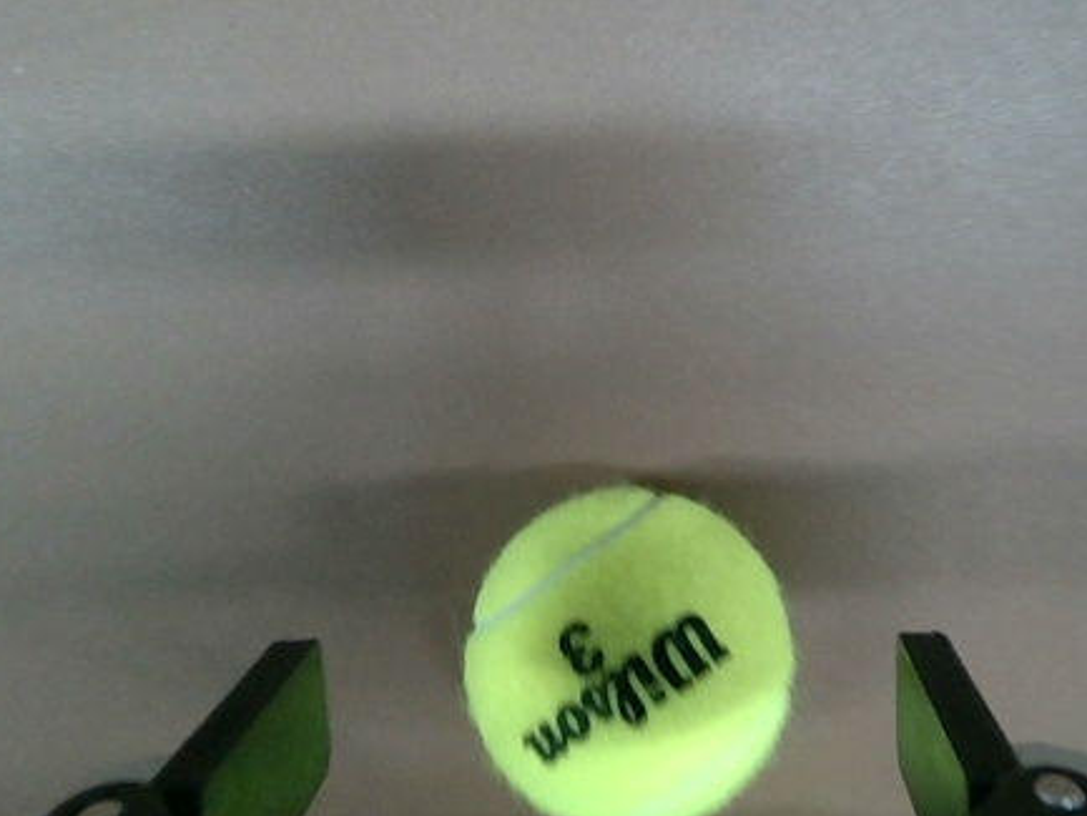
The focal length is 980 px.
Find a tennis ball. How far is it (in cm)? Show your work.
Position in the image: (628, 656)
Opposite edges: (475, 629), (789, 698)
Size in the image = √((789 − 475)² + (698 − 629)²) = 321 px
True size ≈ 6.5 cm
Depth = focal length × true size ÷ size in the image = 980 × 6.5 ÷ 321 = 19.8 cm
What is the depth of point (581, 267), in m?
0.227
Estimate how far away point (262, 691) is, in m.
0.131
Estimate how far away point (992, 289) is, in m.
0.225
